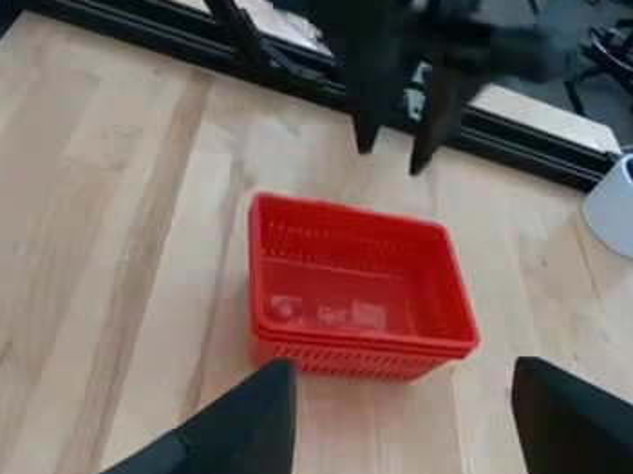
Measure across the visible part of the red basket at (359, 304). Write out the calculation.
Physical size: about 12.4 cm
Edge pixels: (353, 374), (369, 212)
Apparent size = sqrt((369 - 353)^2 + (374 - 212)^2) = 163 px
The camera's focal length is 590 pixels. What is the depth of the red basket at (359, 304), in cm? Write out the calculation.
Depth = focal length * physical size / apparent size = 590 * 12.4 / 163 = 44.9 cm
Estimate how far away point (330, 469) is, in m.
0.371
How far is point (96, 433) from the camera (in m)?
0.334
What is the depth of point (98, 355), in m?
0.363
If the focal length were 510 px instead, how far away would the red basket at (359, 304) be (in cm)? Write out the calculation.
Depth = focal length * physical size / apparent size = 510 * 12.4 / 163 = 38.8 cm
